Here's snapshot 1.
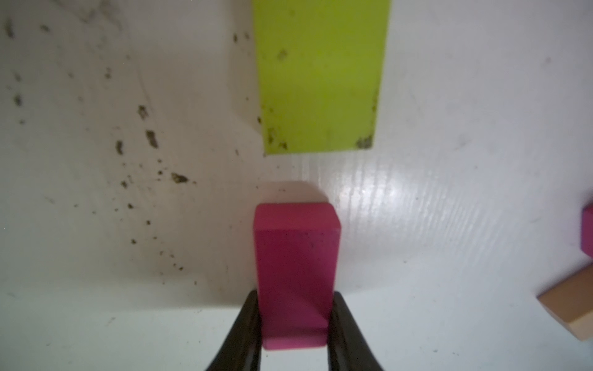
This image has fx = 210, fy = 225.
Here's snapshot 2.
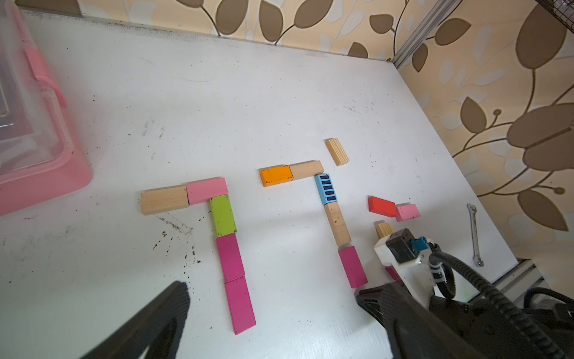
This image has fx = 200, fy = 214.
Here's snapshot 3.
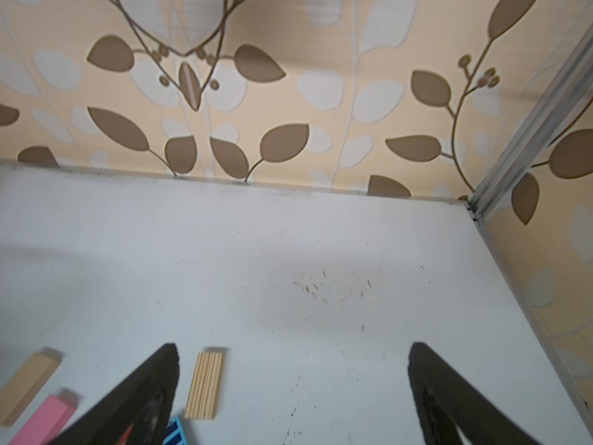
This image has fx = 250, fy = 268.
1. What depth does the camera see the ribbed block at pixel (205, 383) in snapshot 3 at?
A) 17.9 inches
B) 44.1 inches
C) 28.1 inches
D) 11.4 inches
D
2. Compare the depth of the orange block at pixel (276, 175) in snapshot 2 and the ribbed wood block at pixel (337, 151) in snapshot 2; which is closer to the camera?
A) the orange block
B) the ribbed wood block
A
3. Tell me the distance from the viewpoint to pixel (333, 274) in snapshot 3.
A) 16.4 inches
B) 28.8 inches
A
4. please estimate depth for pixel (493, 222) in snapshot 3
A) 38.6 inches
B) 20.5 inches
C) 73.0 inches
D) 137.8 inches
B
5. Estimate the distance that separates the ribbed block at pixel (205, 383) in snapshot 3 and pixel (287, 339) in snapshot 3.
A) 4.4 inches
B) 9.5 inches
A
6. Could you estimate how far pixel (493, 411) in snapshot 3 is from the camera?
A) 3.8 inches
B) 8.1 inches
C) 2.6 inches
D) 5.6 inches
C
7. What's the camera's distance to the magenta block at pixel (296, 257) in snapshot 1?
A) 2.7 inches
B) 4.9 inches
A
